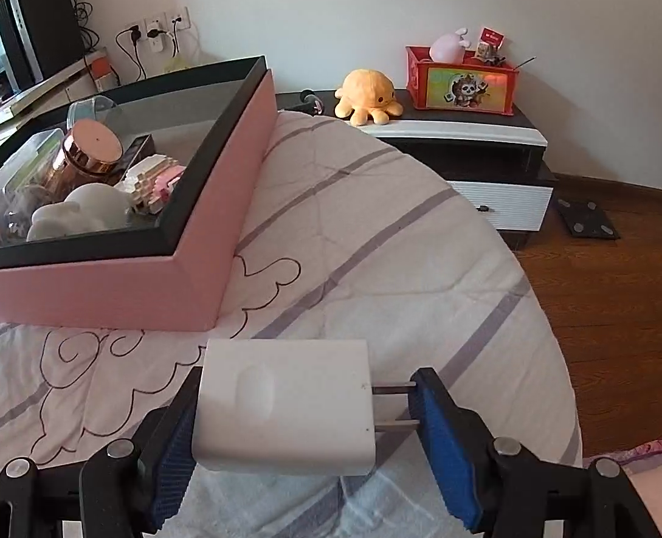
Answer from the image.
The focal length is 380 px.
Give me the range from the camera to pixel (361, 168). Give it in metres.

Around 0.233 m.

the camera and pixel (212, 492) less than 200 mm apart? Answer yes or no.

Yes.

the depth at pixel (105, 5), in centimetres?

91.8 cm or so.

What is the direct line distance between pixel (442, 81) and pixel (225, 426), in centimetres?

They're about 112.3 cm apart.

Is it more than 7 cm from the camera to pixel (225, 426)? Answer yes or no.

Yes.

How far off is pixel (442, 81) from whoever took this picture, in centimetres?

Depth: 97.3 cm.

